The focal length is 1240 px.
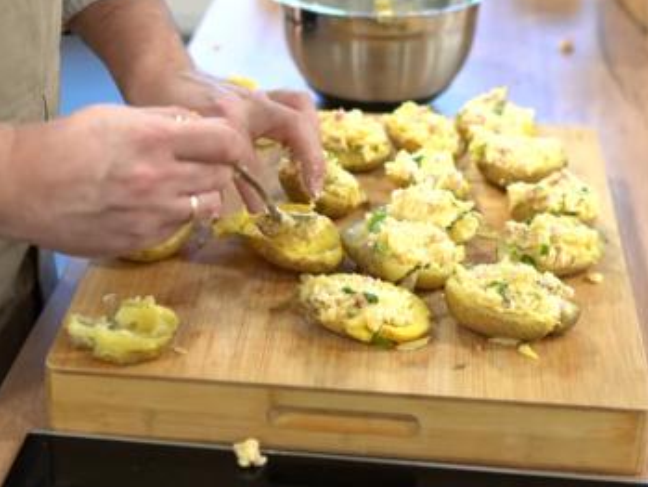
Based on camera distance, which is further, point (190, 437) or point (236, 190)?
point (236, 190)

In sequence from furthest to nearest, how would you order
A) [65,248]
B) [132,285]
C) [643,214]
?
[643,214] → [132,285] → [65,248]

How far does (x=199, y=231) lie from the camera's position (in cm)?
128

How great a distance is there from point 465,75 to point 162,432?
1.06 meters

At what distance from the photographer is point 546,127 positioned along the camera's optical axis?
5.12 feet

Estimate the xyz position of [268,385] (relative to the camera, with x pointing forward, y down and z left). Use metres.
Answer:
(1.01, 0.12, 0.05)

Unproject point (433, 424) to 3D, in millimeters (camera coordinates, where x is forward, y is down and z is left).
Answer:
(1014, 147, -89)

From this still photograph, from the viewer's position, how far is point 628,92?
1.91m

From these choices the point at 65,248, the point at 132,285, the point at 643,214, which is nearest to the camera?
the point at 65,248

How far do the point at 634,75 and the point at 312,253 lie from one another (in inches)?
37.8

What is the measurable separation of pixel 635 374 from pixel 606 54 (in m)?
1.11

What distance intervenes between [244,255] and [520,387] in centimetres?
34

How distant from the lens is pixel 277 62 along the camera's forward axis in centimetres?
198

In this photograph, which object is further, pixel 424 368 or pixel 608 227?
pixel 608 227

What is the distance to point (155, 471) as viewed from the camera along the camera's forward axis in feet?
3.31

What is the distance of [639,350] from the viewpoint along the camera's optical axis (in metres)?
1.08

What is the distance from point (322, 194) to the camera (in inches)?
51.5

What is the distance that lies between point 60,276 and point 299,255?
1.08 ft

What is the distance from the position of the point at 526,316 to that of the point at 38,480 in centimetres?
43

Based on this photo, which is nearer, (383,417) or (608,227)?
(383,417)

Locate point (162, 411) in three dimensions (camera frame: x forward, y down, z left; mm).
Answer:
(1032, 141, 135)

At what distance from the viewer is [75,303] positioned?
44.4 inches

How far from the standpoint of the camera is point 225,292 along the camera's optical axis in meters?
1.16
